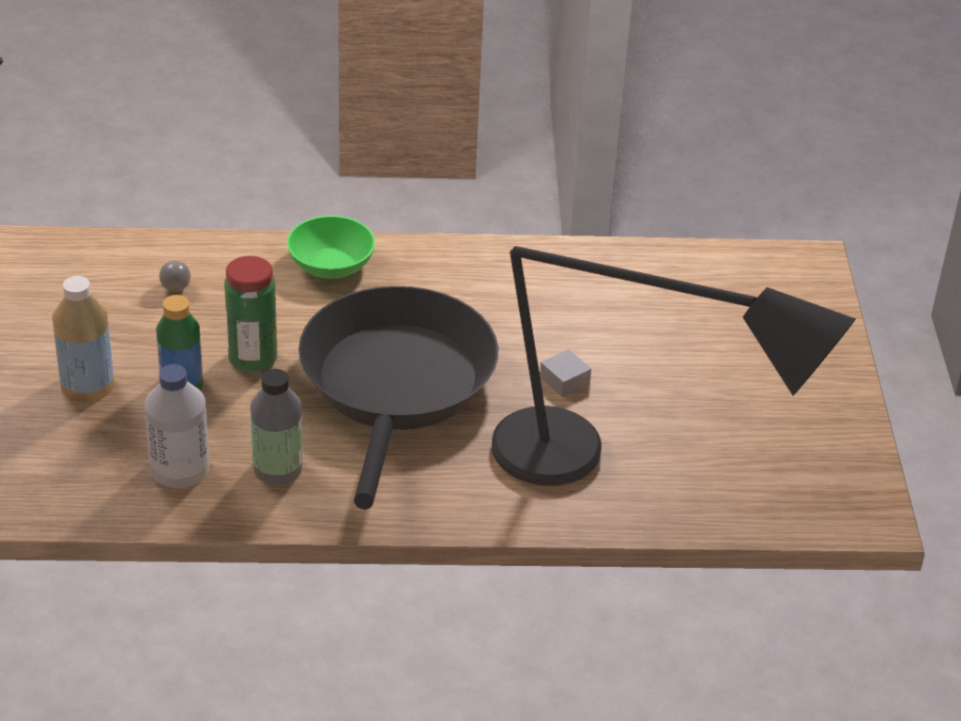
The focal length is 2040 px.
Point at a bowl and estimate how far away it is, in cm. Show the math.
Pixel: (330, 246)
Edges: (287, 246), (373, 246)
Apparent size = 373 − 287 = 86 px
Actual size ≈ 11.1 cm
Distance from the camera = focal length × actual size / apparent size = 2040 × 11.1 / 86 = 263.3 cm
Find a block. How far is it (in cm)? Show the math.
Pixel: (565, 373)
Edges: (557, 354), (574, 390)
Apparent size = √((574 − 557)² + (390 − 354)²) = 40 px
Actual size ≈ 5.1 cm
Distance from the camera = focal length × actual size / apparent size = 2040 × 5.1 / 40 = 260.1 cm
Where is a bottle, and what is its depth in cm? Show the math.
Pixel: (176, 430)
Edges: (146, 428), (206, 423)
Apparent size = √((206 − 146)² + (428 − 423)²) = 60 px
Actual size ≈ 6.6 cm
Distance from the camera = focal length × actual size / apparent size = 2040 × 6.6 / 60 = 224.4 cm
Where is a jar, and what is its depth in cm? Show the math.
Pixel: (251, 314)
Edges: (248, 255), (252, 371)
Apparent size = √((252 − 248)² + (371 − 255)²) = 116 px
Actual size ≈ 14.4 cm
Distance from the camera = focal length × actual size / apparent size = 2040 × 14.4 / 116 = 253.2 cm
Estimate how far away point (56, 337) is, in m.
2.365
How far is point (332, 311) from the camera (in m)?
2.503
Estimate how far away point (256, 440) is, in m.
2.290
